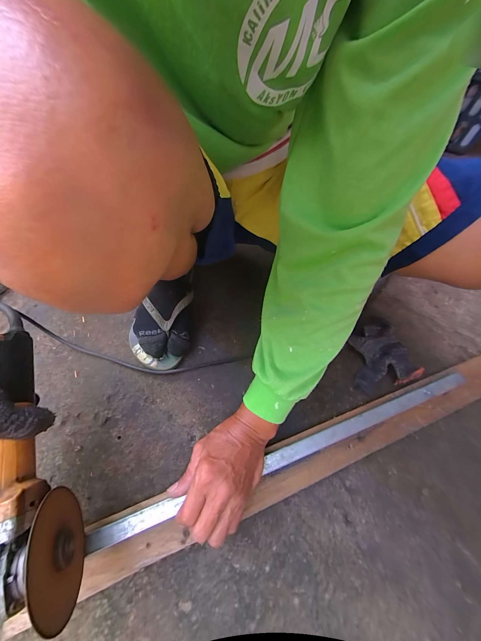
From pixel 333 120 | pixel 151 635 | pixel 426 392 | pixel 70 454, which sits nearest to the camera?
pixel 333 120

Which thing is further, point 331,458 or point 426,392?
point 426,392

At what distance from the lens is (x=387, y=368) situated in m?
0.401

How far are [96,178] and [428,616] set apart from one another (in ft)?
1.634

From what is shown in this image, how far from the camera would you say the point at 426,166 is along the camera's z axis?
0.173 metres

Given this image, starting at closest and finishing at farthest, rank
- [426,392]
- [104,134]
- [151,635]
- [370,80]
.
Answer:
1. [104,134]
2. [370,80]
3. [151,635]
4. [426,392]

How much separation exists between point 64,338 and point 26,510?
285mm

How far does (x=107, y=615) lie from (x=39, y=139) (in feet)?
1.391

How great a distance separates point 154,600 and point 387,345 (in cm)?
50.4

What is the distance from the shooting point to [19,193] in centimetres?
7.1

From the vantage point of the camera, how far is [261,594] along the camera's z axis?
0.265 m

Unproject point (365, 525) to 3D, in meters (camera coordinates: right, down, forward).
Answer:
(0.164, 0.270, 0.304)

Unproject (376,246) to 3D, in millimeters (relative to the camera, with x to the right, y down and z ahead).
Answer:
(119, -65, 203)

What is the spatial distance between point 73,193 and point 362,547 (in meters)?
0.444

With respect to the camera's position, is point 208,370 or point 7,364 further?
point 208,370

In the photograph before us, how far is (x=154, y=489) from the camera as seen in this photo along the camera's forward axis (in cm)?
31.3

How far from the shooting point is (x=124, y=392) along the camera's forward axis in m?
0.382

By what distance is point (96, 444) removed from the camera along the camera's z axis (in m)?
0.338

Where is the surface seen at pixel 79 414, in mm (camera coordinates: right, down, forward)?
(-251, 147, 359)

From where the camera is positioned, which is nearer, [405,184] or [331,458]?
[405,184]

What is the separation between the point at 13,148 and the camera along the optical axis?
0.068 metres

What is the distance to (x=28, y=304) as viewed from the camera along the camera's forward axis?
0.457 m

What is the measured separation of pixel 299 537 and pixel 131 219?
1.290 ft
